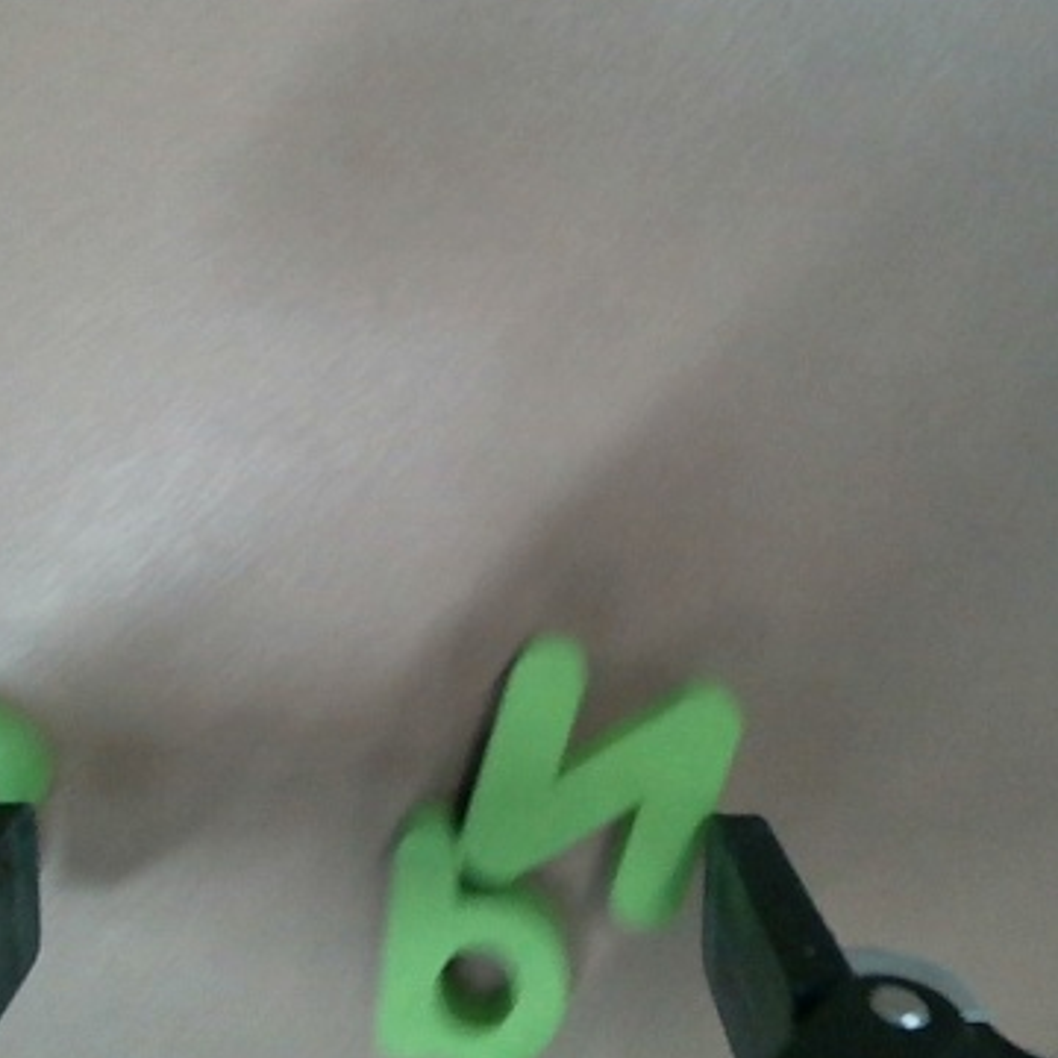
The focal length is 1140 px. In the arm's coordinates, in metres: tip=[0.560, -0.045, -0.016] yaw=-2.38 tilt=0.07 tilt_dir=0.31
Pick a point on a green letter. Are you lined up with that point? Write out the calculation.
Green letter: pixel (430, 1021)
Where the gripper would land: (372, 868)
Error right in the image ≈ 0.010 m
Error up in the image ≈ -0.013 m
Image right, in the arm's axes = (cos(yaw), sin(yaw)) = (cos(-2.38), sin(-2.38)) = (-0.724, -0.690)
Image up, in the arm's axes = (-sin(yaw), cos(yaw)) = (0.690, -0.724)
Move = error right × image right + error up × image up = 0.010 × (-0.724, -0.690) + (-0.013) × (0.690, -0.724) = (-0.016, 0.003) m
New position = tip + move = (0.560, -0.045) + (-0.016, 0.003) = (0.544, -0.042) m
Length of the move = √((-0.016)² + 0.003²) = 0.016 m
Lined up (within 0.02 m)? 0.016 < 0.02, so yes
